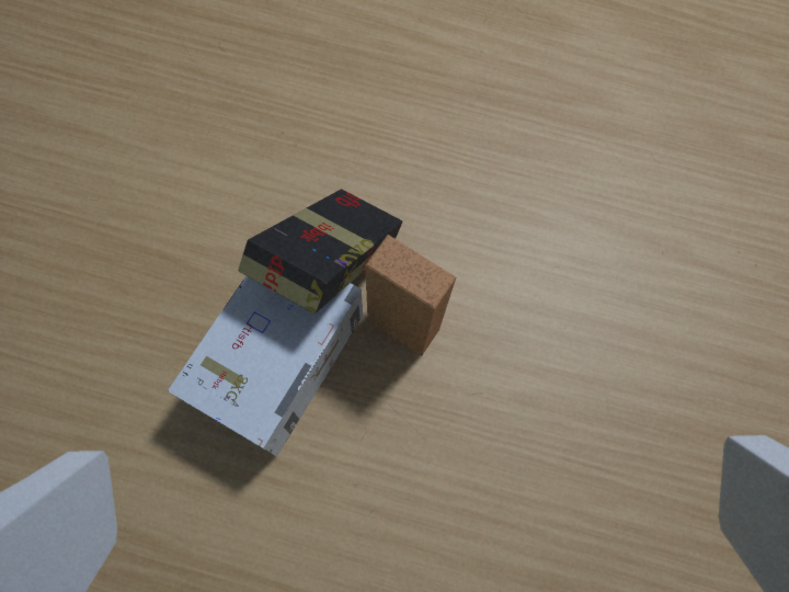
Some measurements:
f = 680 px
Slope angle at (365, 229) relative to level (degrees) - 45 deg
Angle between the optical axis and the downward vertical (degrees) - 19 deg
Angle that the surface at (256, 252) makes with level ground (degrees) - 44 deg
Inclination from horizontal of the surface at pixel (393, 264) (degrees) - 0 deg
